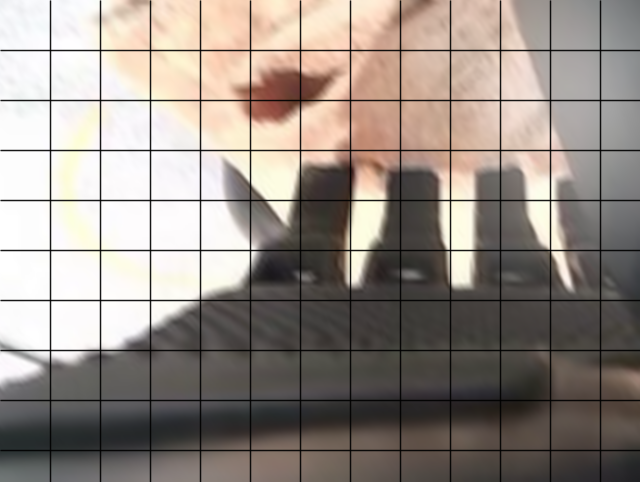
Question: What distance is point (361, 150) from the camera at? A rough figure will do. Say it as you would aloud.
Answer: one hundred sixty-five millimetres

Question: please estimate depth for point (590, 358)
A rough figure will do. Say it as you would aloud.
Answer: sixty-five millimetres

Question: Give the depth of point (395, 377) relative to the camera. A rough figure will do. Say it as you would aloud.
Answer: sixty-three millimetres

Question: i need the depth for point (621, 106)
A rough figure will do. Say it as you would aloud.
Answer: sixty-five millimetres

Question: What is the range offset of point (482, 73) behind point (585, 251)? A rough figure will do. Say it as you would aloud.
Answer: twenty-six millimetres

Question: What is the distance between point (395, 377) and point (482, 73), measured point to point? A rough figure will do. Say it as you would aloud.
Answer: one hundred five millimetres

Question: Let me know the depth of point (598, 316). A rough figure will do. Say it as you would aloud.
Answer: seventy-three millimetres

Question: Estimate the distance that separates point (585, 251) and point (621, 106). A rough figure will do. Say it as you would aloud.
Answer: sixty-six millimetres

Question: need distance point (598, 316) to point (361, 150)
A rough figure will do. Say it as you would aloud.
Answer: ninety-eight millimetres

